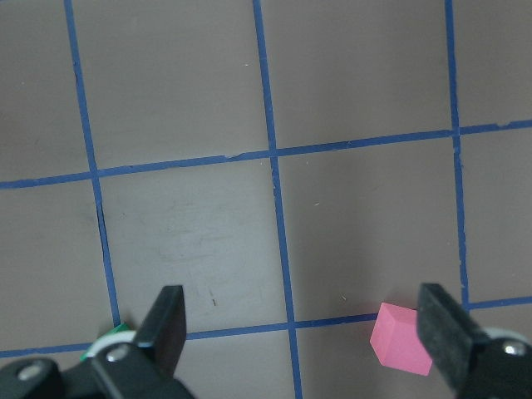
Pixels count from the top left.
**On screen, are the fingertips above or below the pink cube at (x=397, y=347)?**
above

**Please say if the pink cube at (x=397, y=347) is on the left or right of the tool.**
right

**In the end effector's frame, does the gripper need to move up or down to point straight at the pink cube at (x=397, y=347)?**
down

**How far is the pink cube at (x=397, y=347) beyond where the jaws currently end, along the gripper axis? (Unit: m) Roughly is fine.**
0.28 metres

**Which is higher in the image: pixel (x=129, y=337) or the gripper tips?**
the gripper tips

